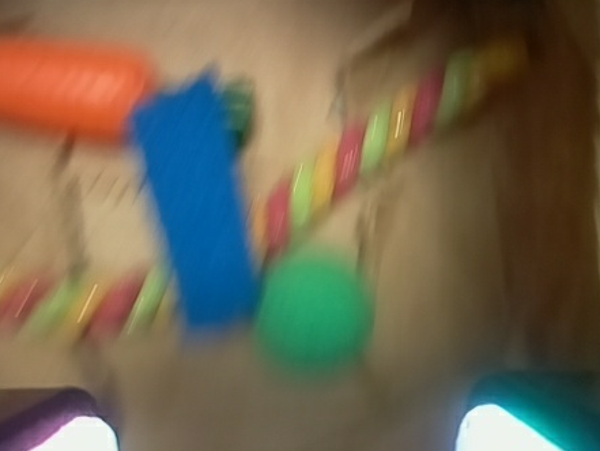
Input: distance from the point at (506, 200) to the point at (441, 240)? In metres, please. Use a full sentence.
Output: Measured in 3D, the distance from the point at (506, 200) to the point at (441, 240) is 0.028 metres.
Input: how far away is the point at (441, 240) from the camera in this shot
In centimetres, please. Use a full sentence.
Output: Along the camera's viewing axis, the point at (441, 240) is 16.8 centimetres out.
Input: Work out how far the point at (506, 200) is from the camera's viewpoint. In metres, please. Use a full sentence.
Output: The point at (506, 200) is at a depth of 0.167 metres.
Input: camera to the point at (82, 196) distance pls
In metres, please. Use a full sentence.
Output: Relative to the camera, the point at (82, 196) sits at a depth of 0.157 metres.
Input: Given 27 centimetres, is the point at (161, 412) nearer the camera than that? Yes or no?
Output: Yes
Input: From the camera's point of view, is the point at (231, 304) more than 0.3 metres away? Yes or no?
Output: No
